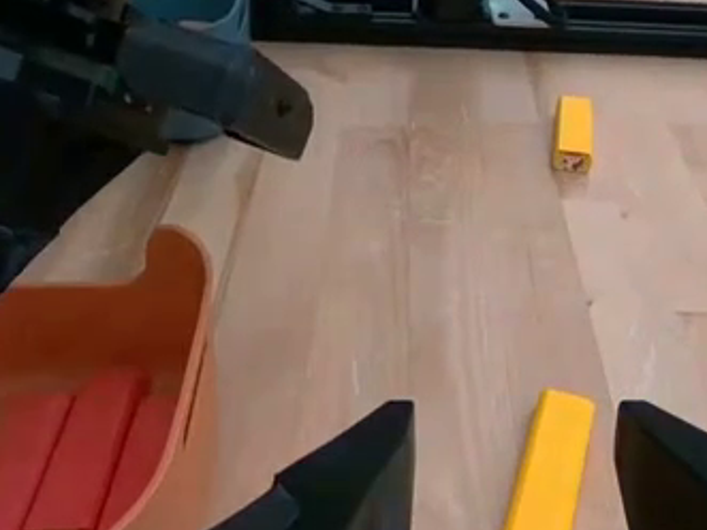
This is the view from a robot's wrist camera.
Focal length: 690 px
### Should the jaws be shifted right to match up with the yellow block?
Yes

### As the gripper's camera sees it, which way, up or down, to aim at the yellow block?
Down

